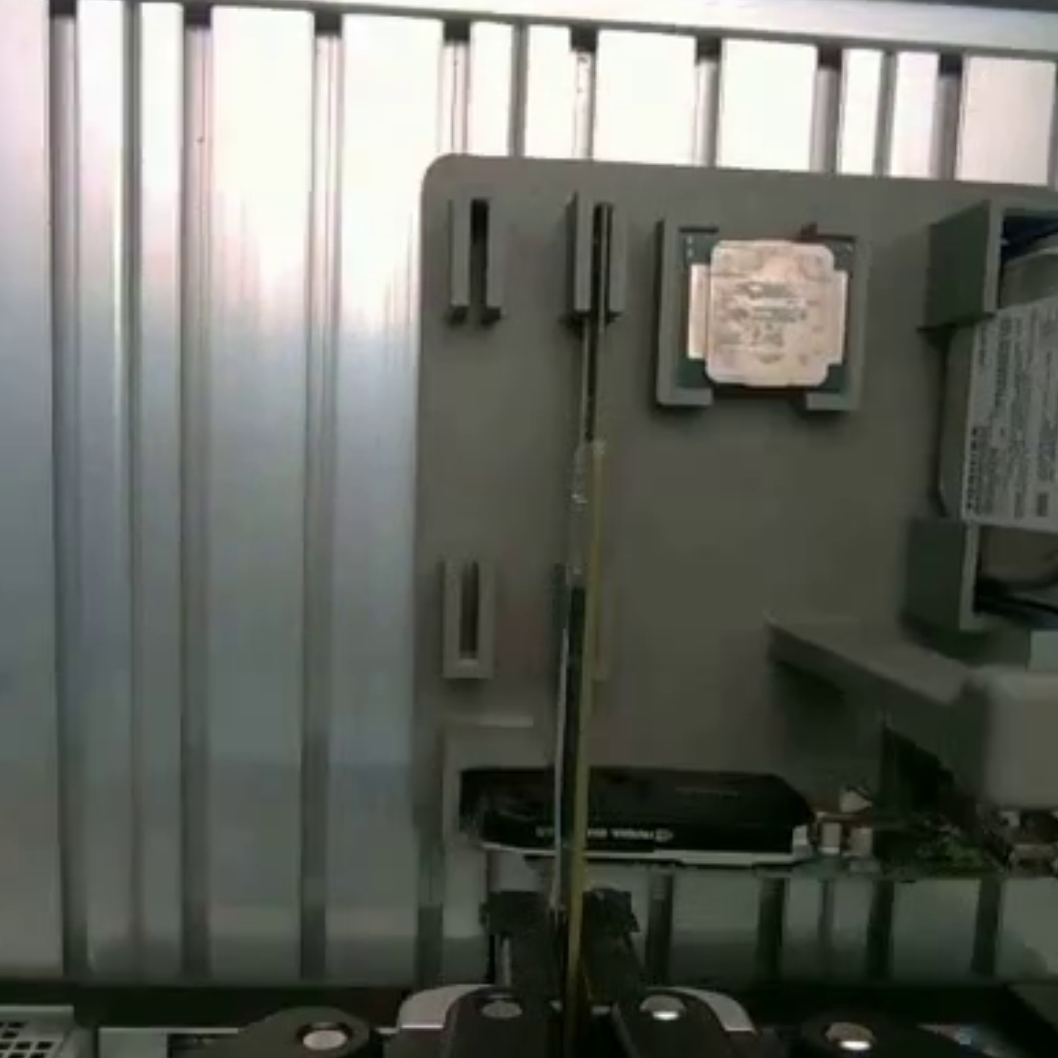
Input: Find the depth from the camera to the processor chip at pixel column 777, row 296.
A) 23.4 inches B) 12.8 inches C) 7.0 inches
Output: B) 12.8 inches
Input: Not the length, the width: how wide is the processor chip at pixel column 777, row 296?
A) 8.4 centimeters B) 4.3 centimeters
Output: B) 4.3 centimeters
